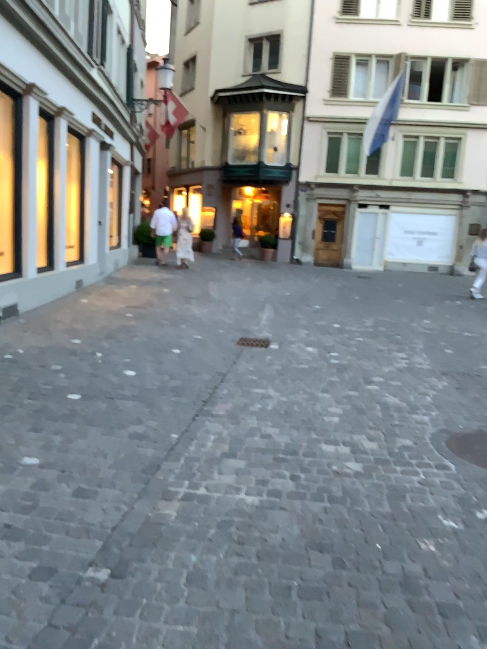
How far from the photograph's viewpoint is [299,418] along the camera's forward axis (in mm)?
3719

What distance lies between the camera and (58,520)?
2320 millimetres

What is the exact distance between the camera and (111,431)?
3328mm

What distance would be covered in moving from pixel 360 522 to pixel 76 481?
1.36 m

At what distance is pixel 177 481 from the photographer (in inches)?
108

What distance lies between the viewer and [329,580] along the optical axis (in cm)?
200

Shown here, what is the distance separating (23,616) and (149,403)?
2.20 metres

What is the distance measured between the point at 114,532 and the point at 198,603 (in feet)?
1.86

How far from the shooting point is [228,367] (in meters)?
4.86

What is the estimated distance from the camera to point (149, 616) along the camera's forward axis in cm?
178

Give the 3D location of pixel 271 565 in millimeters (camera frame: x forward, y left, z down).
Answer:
(2074, -110, 944)

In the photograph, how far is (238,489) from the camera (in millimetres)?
2691

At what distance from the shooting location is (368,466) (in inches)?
118

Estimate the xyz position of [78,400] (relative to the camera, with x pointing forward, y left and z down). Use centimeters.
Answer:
(383, 115, 58)

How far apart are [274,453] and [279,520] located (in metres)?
0.72

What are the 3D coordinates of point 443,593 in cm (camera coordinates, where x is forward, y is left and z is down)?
(196, -73, 99)

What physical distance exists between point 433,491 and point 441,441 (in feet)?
2.42
